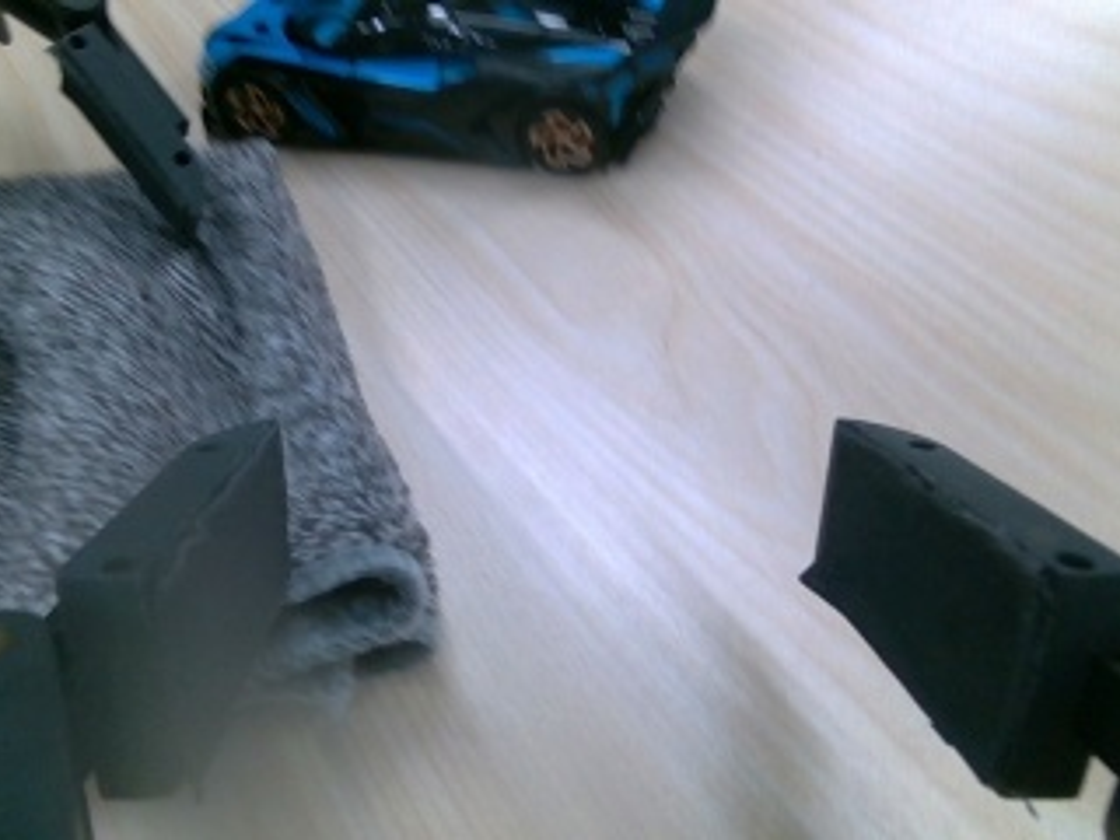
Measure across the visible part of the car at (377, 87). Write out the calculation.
True span ≈ 12.6 cm
Endpoints: (204, 87), (670, 87)
Span in the image = 670 - 204 = 466 px
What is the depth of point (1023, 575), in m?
0.065
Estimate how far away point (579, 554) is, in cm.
14.3
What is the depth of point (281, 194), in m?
0.175
